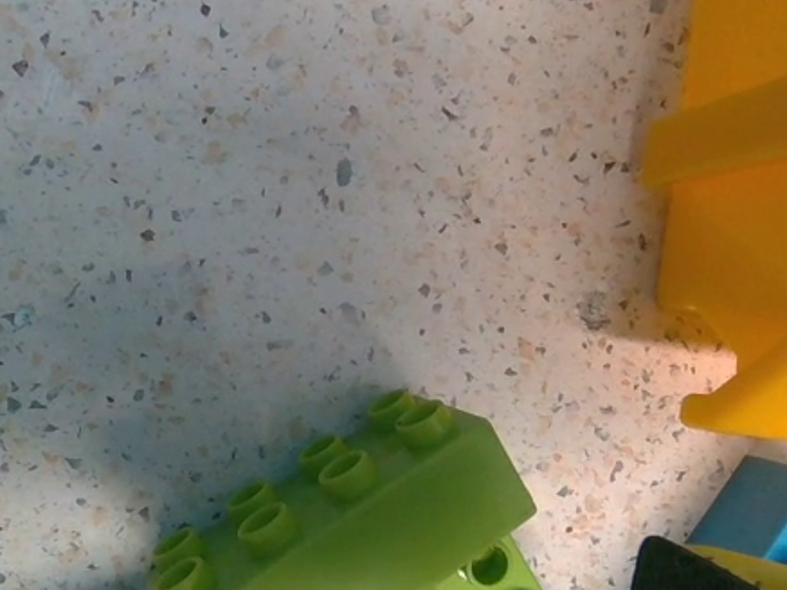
Query: Tell me: which way should the gripper move sideways to avoid the blue brick at pixel 778,511, left or right?
Result: left
Query: Does the lime-green studded plastic brick at pixel 317,556 fall outside a 20mm band around the gripper's pointing axis? (Note: this means strictly more than that distance away.)
Return a boolean.
Result: false
